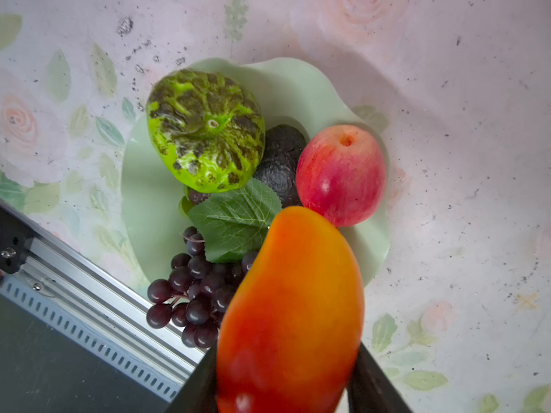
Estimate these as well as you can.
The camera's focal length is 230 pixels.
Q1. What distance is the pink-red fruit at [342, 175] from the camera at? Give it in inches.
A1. 5.4 inches.

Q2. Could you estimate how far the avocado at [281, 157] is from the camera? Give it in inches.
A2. 7.1 inches.

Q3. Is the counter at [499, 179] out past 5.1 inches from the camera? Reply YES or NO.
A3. YES.

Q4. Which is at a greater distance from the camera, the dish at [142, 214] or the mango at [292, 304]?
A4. The dish.

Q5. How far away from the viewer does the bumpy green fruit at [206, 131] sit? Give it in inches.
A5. 5.5 inches.

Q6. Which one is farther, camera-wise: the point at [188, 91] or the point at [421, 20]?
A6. The point at [421, 20].

